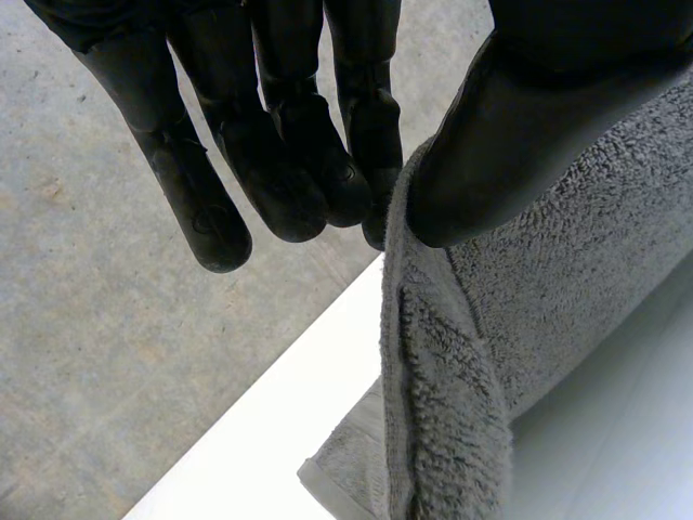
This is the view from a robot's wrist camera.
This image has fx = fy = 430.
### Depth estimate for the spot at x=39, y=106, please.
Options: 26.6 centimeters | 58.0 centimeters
58.0 centimeters

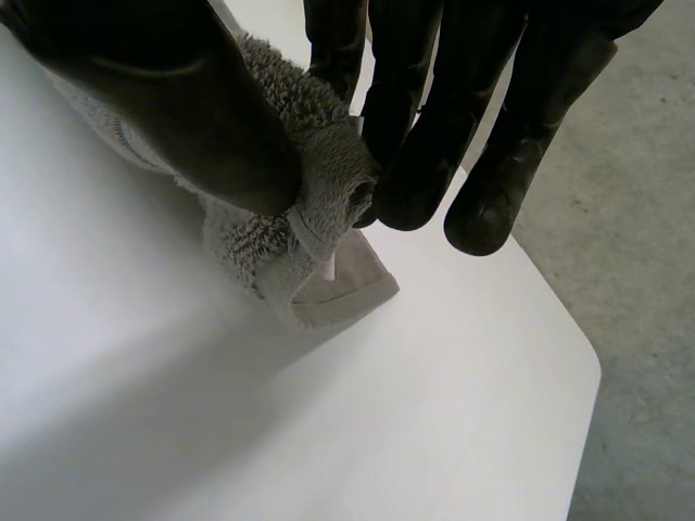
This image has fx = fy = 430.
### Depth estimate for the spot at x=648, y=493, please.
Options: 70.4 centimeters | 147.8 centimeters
70.4 centimeters

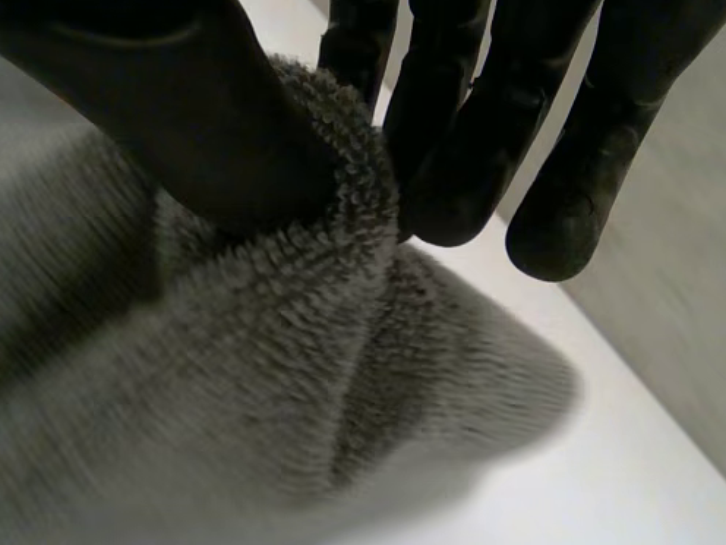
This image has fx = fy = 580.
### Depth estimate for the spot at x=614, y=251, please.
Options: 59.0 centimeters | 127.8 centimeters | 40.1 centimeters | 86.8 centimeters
59.0 centimeters

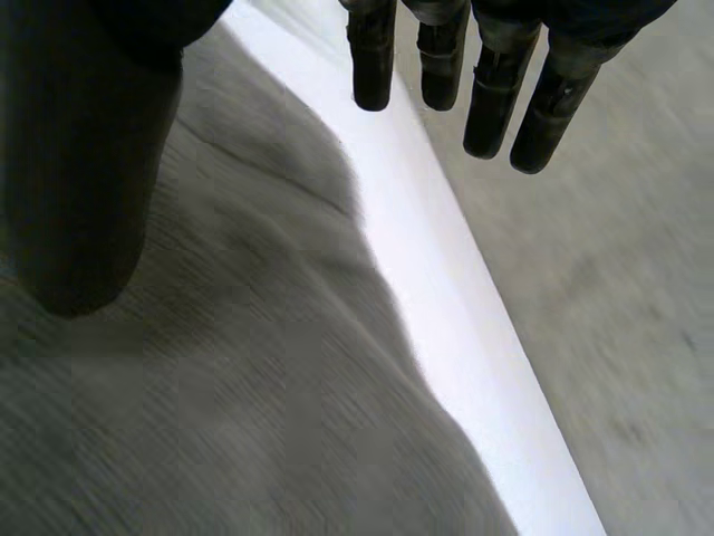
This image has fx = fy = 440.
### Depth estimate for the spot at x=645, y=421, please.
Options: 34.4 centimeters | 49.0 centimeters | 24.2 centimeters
49.0 centimeters

